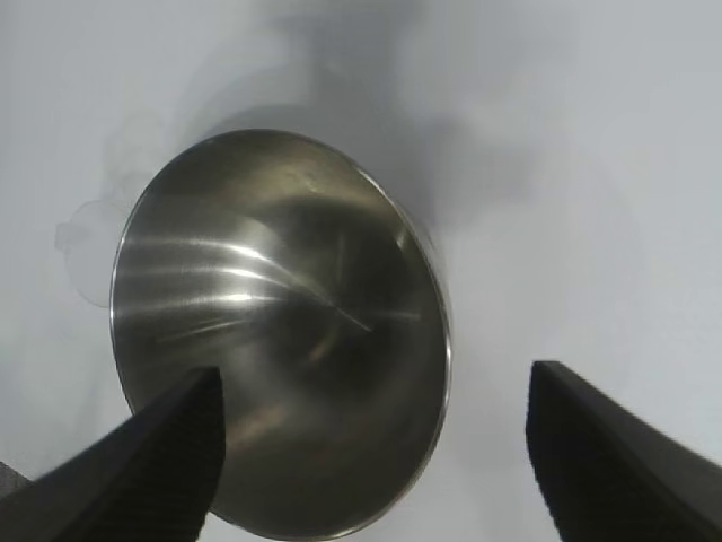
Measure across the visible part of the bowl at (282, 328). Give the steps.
True size ~ 20.1 cm
Opposite edges: (156, 174), (409, 488)
Size in the image = sqrt((409 - 156)**2 + (488 - 174)**2) = 403 px
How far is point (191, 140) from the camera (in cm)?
42.0
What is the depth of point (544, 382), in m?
0.110
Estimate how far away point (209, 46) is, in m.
0.413
